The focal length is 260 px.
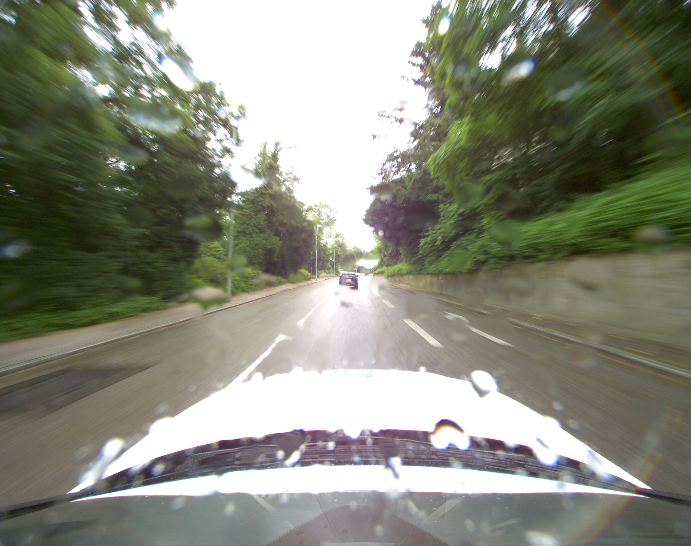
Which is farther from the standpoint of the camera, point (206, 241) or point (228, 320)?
point (206, 241)

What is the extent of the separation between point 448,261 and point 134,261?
15.9 meters

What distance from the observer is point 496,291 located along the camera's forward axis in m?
11.1

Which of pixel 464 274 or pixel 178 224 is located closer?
pixel 178 224

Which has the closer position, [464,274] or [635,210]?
[635,210]

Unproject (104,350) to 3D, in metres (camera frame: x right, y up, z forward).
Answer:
(-5.53, -1.75, 5.83)

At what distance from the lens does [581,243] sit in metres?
6.83

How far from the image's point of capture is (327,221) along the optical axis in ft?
240

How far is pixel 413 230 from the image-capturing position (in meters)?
23.3

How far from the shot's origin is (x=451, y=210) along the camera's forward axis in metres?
16.2

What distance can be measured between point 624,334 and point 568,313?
5.74 ft

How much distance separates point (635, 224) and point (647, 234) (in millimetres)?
449

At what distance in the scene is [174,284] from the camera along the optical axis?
1189 cm

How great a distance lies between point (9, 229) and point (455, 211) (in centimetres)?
1691

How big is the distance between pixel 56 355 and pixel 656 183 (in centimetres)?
1268

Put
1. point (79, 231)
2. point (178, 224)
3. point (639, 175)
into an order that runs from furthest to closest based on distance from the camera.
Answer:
point (178, 224) → point (79, 231) → point (639, 175)

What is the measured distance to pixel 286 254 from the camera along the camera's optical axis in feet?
102

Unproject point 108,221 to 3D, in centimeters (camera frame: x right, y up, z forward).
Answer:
(-766, 156, 819)

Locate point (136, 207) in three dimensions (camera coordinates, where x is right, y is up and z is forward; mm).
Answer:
(-8882, 2622, 10718)

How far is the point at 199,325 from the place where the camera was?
27.0 ft

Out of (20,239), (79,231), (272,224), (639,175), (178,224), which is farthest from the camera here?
(272,224)

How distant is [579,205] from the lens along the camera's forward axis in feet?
24.4

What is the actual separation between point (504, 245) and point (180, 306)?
1450cm
